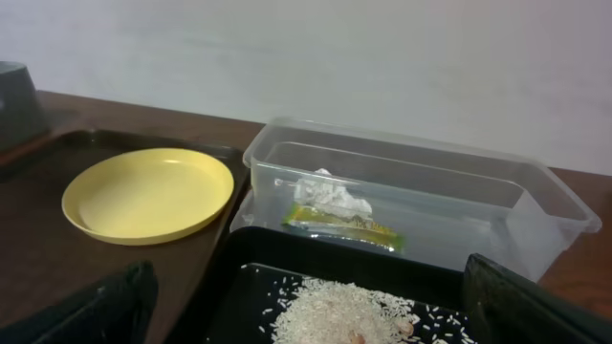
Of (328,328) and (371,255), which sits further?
(371,255)

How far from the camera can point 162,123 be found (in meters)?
0.571

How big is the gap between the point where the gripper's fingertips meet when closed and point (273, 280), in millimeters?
214

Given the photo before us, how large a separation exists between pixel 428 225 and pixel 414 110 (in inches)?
9.92

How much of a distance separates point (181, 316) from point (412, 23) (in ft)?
1.684

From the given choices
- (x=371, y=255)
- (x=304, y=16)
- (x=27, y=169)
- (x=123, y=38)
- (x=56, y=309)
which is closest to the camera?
(x=56, y=309)

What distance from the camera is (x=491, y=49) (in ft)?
1.634

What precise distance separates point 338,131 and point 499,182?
200 mm

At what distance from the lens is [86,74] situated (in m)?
0.621

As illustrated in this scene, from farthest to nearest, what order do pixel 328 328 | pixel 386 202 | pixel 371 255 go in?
pixel 386 202, pixel 371 255, pixel 328 328

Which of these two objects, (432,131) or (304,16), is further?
(432,131)

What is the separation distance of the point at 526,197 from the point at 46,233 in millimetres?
518

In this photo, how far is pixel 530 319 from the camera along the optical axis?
0.211ft

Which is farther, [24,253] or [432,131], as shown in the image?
[432,131]

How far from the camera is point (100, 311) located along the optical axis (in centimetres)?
7.0

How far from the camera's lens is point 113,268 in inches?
11.34

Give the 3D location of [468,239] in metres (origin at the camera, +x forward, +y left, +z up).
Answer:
(0.379, -0.203, -0.084)

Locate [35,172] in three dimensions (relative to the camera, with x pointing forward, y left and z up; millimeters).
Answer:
(402, 350, -2)

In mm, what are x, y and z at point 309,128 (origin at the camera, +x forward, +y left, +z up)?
(371, -7, 50)

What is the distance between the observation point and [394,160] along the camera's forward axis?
37.4 cm

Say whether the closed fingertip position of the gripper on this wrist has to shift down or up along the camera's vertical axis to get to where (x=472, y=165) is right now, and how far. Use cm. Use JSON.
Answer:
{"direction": "up", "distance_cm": 4.1}

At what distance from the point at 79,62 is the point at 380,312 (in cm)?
70.3

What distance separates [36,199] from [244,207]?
242 mm

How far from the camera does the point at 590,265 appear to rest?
0.360 m

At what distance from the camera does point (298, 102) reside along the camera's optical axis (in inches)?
23.15

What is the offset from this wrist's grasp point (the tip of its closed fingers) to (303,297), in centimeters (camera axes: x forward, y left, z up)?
(18.8, -0.1, -8.1)

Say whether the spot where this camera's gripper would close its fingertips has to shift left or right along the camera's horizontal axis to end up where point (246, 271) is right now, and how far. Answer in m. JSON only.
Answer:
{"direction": "left", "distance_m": 0.055}
